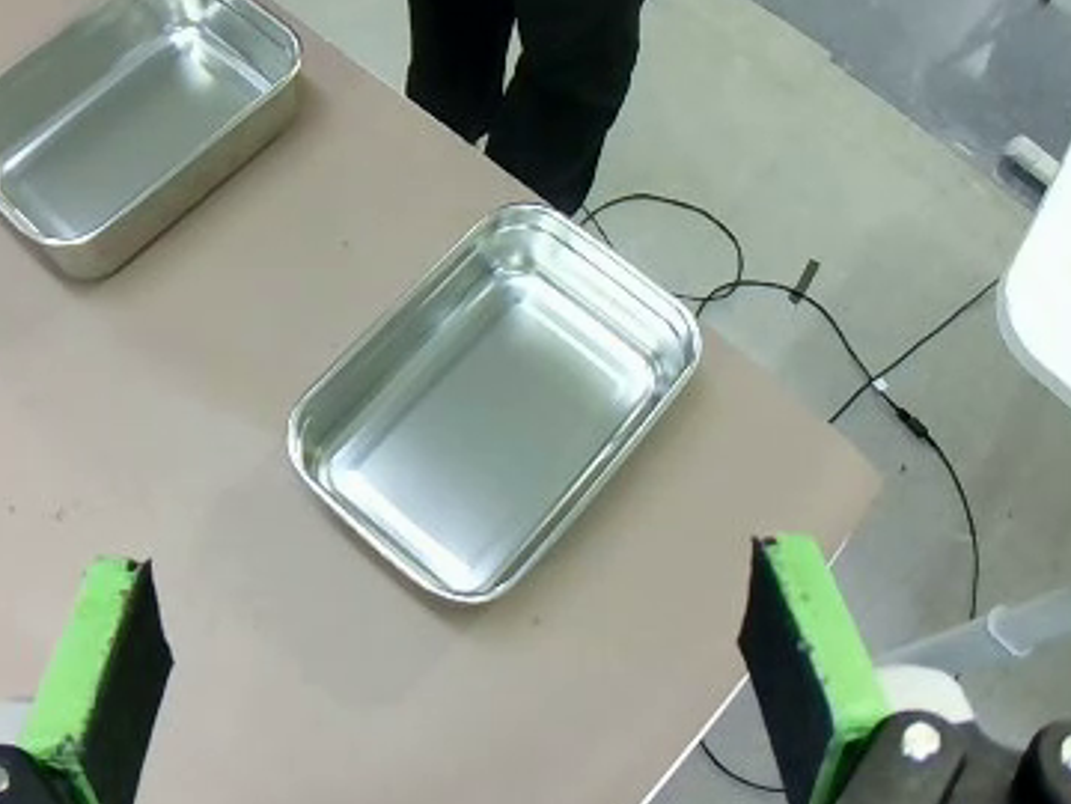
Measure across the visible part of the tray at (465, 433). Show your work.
True size ≈ 18.6 cm
Edges: (367, 537), (621, 257)
Apparent size = √((621 - 367)² + (537 - 257)²) = 378 px
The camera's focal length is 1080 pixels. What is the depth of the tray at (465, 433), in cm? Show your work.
Distance = focal length × true size / apparent size = 1080 × 18.6 / 378 = 53.1 cm
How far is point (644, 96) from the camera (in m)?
1.771
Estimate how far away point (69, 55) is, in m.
0.603
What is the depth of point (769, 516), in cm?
51.5
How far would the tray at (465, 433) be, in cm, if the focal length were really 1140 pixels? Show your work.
Distance = focal length × true size / apparent size = 1140 × 18.6 / 378 = 56.1 cm
